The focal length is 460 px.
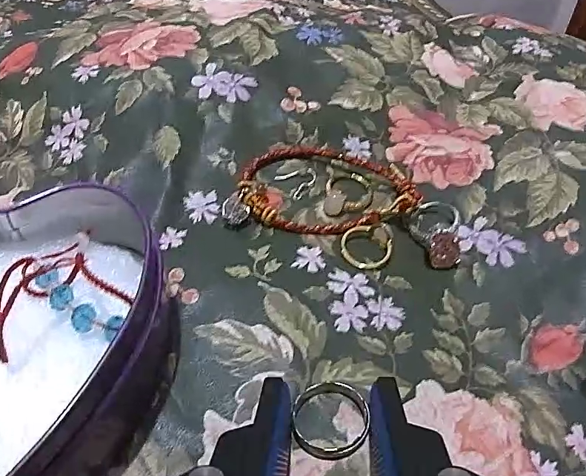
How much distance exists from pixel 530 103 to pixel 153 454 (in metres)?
0.23

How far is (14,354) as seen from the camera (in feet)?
0.33

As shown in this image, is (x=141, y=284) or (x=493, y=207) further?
(x=493, y=207)

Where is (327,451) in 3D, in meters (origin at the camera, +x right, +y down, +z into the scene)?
(0.009, 0.058, 0.115)

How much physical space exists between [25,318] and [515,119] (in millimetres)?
223

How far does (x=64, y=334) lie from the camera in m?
0.11

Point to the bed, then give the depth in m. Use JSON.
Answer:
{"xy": [480, 320], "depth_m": 0.150}

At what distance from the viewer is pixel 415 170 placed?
0.20 m

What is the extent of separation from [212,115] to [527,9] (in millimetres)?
2245

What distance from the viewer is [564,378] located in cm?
12.7

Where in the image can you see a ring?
[332,420]

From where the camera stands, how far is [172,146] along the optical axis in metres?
0.18

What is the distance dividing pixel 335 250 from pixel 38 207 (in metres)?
0.10

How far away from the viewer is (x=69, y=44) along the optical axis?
213mm

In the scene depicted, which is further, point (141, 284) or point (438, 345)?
point (438, 345)

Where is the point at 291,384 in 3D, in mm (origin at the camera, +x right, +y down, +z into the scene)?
(-1, 42, 128)

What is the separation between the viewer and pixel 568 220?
157mm

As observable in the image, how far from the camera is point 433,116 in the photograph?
221 millimetres

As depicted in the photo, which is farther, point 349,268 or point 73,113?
point 73,113
